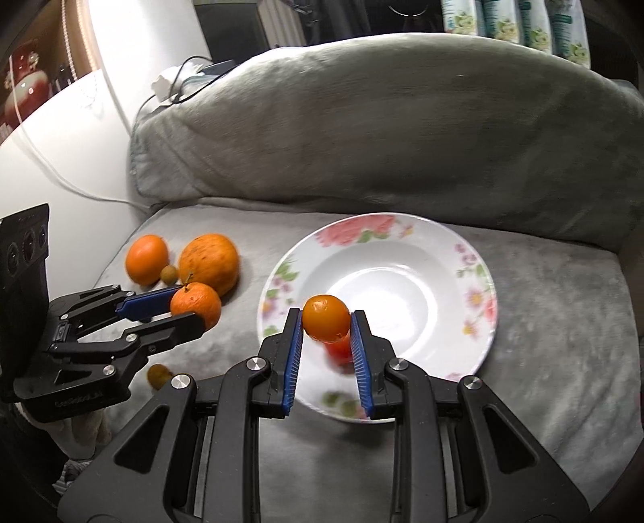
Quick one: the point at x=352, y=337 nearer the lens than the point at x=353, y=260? Yes
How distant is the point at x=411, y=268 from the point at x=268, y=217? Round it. 20 centimeters
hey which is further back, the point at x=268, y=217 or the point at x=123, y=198 The point at x=123, y=198
